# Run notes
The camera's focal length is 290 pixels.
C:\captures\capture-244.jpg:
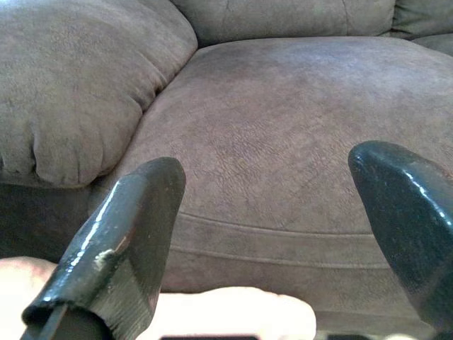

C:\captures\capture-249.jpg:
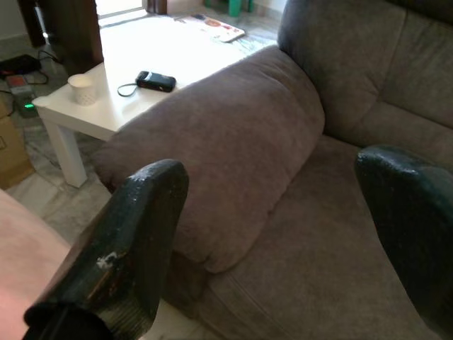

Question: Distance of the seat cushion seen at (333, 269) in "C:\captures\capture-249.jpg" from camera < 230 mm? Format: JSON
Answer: {"value": false}

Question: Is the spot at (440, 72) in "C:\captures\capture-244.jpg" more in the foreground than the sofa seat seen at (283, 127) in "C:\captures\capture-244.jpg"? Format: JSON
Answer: {"value": false}

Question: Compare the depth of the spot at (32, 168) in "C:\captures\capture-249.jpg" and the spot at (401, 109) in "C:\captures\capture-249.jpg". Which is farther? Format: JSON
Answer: {"value": "spot at (32, 168) in \"C:\\captures\\capture-249.jpg\""}

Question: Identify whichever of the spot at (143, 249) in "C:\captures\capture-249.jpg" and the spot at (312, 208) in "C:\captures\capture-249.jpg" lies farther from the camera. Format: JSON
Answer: {"value": "spot at (312, 208) in \"C:\\captures\\capture-249.jpg\""}

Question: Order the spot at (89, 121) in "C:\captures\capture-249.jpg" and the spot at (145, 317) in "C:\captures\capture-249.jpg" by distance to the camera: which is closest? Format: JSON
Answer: {"value": "spot at (145, 317) in \"C:\\captures\\capture-249.jpg\""}

